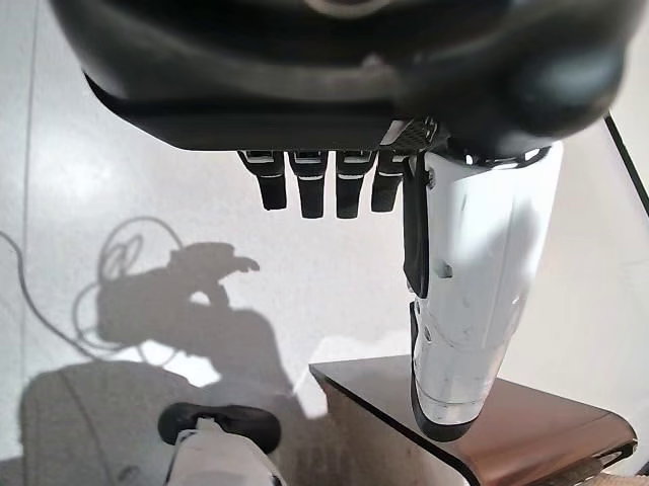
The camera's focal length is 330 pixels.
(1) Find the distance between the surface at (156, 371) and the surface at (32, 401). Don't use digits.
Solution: Sixteen centimetres
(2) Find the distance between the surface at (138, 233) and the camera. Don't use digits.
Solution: Fifty-nine centimetres
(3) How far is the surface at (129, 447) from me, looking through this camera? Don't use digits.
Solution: Fifty-one centimetres
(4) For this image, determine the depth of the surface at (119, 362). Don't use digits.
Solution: Fifty-three centimetres
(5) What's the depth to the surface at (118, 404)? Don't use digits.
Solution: Fifty-two centimetres
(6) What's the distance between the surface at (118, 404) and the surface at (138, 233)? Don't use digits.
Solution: Twenty-eight centimetres
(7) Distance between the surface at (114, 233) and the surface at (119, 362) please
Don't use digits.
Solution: Twenty-two centimetres
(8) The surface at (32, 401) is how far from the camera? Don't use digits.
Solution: Forty-eight centimetres
